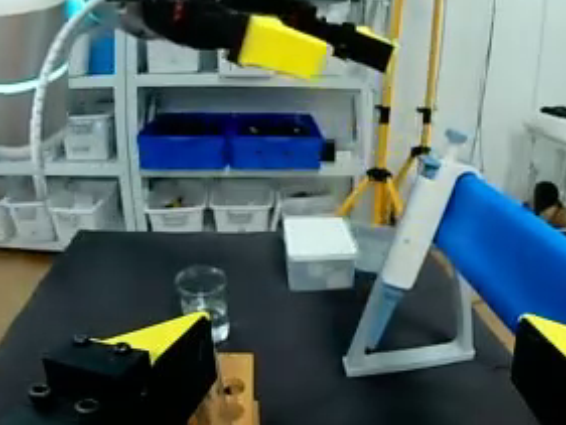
Estimate the camera's range to the point at <272, 45>. [cm] A rough figure will do. Use a full sentence.

Seen from the camera, the point at <272, 45> lies at a depth of 20 cm.

Give me the difference in range between the white box at <321, 250> and the point at <478, 357>, the first being farther. [cm] A rough figure will do. Use a full sentence.

Along the viewing axis, the white box at <321, 250> lies beyond the point at <478, 357> by 15 cm.

What distance separates the point at <206, 220> from the camera? [cm] A rough figure will do. Use a full sentence.

The estimated depth of the point at <206, 220> from the camera is 216 cm.

Please report the distance between the lens and the stand at <540, 266>. [cm] A rough figure will do. Use a full sentence.

The distance from the camera to the stand at <540, 266> comes out to 22 cm.

I want to know how far the point at <83, 270> is from the camera. [cm] A rough figure will do. Use a full sentence.

The point at <83, 270> lies at roughly 68 cm from the camera.

Say the depth of the point at <409, 81>. [cm] A rough figure will do. Use a full sentence.

The point at <409, 81> has a depth from the camera of 230 cm.

Which of the point at <381, 194> and the point at <274, 59> is the camera farther from? Use a full sentence.

Between the point at <381, 194> and the point at <274, 59>, the object deeper in the scene is the point at <381, 194>.

